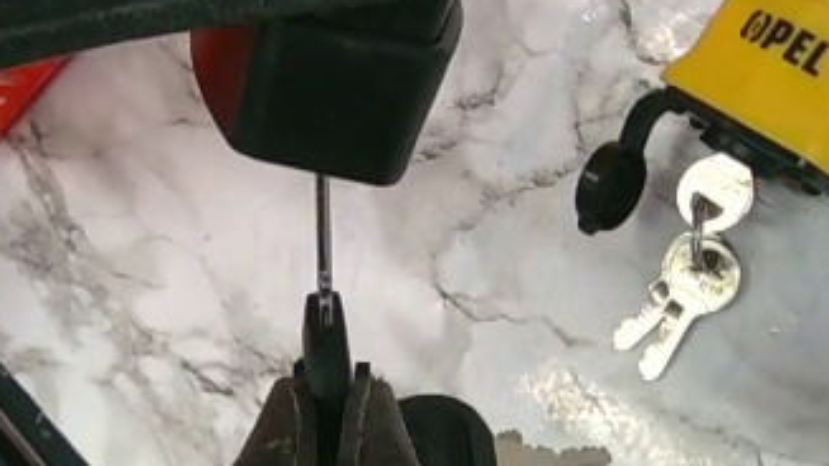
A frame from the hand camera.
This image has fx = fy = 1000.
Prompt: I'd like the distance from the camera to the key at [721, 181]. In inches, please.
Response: 9.3 in

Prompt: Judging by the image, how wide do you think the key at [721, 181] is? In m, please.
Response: 0.019 m

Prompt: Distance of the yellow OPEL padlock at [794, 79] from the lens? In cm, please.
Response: 21.6 cm

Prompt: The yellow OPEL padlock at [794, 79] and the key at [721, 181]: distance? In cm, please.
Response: 3.0 cm

